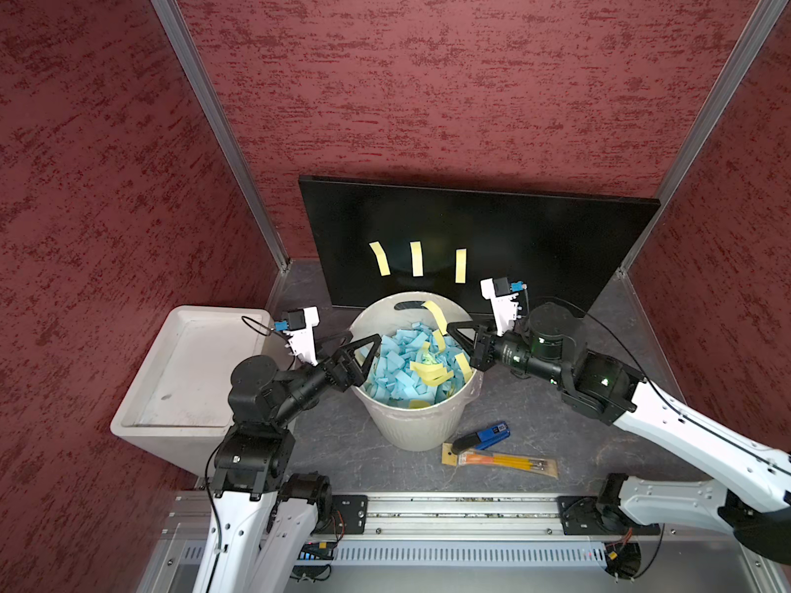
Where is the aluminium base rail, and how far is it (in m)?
(504, 515), 0.767 m
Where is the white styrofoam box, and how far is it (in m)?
(175, 410), 0.653 m
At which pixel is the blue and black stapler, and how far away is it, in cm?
(485, 438), 86.6 cm
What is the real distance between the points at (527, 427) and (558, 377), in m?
0.435
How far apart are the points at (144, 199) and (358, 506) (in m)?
0.746
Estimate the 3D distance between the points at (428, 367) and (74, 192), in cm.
64.8
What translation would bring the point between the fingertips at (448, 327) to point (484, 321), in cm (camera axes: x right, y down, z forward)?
5.5, -1.4, -5.5
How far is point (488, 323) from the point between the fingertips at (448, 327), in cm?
8.4
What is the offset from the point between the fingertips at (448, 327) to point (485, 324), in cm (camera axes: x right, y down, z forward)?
5.6, -1.0, -6.3
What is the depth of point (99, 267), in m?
0.592
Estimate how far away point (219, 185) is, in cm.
91.6
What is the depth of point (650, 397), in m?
0.458
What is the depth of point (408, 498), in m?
0.785
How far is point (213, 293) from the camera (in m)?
0.898
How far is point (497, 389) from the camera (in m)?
0.938
